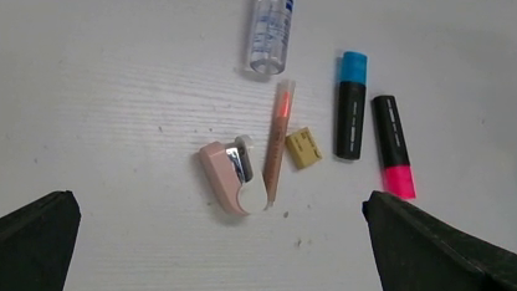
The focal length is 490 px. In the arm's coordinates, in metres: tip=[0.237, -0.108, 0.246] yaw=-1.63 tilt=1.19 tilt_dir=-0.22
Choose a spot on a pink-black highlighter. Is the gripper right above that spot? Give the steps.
Pink-black highlighter: at (399, 182)
Where the gripper would land: (115, 248)
Error right in the image ≈ 0.260 m
Error up in the image ≈ 0.066 m
Image right, in the arm's axes = (cos(yaw), sin(yaw)) = (cos(-1.63), sin(-1.63)) = (-0.059, -0.998)
Image up, in the arm's axes = (-sin(yaw), cos(yaw)) = (0.998, -0.059)
Move = error right × image right + error up × image up = 0.260 × (-0.059, -0.998) + 0.066 × (0.998, -0.059) = (0.051, -0.263) m
New position = tip + move = (0.237, -0.108) + (0.051, -0.263) = (0.288, -0.371) m
Distance to move = √(0.051² + (-0.263)²) = 0.268 m
Lined up (within 0.02 m)? 0.268 ≥ 0.02, so no
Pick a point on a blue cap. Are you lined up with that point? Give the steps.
Blue cap: at (354, 61)
Where the gripper would land: (115, 248)
Error right in the image ≈ 0.213 m
Error up in the image ≈ 0.180 m
Image right, in the arm's axes = (cos(yaw), sin(yaw)) = (cos(-1.63), sin(-1.63)) = (-0.059, -0.998)
Image up, in the arm's axes = (-sin(yaw), cos(yaw)) = (0.998, -0.059)
Move = error right × image right + error up × image up = 0.213 × (-0.059, -0.998) + 0.180 × (0.998, -0.059) = (0.167, -0.223) m
New position = tip + move = (0.237, -0.108) + (0.167, -0.223) = (0.404, -0.331) m
Distance to move = √(0.167² + (-0.223)²) = 0.279 m
Lined up (within 0.02 m)? 0.279 ≥ 0.02, so no
